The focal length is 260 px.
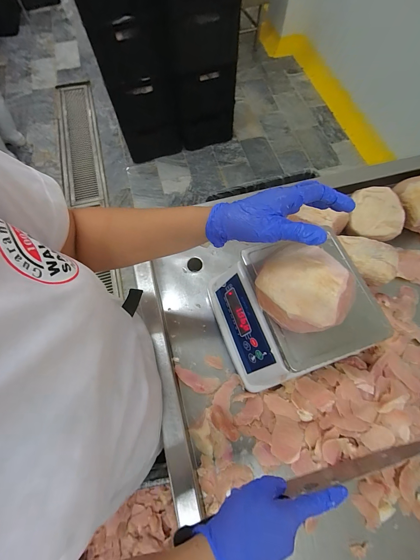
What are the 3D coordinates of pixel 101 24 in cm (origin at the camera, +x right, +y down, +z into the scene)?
(-48.4, -113.6, 117.3)

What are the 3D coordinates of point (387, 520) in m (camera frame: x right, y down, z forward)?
(0.292, 0.396, 0.435)

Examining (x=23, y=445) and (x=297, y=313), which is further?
(x=297, y=313)

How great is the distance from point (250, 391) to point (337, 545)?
10.23 inches

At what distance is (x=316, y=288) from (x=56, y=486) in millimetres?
302

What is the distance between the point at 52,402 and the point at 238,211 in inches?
9.96

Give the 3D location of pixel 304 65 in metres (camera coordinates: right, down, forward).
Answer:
(0.782, -1.779, 2.187)

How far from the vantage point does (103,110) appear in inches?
79.67

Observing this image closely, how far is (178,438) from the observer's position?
42.7 cm

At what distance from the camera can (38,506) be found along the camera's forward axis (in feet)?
0.542

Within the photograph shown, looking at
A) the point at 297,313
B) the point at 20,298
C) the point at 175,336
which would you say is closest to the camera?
the point at 20,298

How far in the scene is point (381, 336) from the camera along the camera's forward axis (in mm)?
394

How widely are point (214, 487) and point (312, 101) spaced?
2473 mm

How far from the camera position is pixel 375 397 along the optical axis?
47.4 centimetres

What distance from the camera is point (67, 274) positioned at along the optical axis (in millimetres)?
229

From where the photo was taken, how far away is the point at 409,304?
0.555 meters

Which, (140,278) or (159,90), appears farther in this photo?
(159,90)

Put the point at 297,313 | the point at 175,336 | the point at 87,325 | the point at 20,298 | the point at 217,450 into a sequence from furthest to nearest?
the point at 175,336, the point at 217,450, the point at 297,313, the point at 87,325, the point at 20,298

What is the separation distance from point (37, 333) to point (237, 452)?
0.419 m

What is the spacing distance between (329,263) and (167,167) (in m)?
1.743

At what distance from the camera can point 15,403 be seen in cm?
16.2

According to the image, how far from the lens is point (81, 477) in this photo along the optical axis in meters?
0.194

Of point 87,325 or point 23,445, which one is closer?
point 23,445
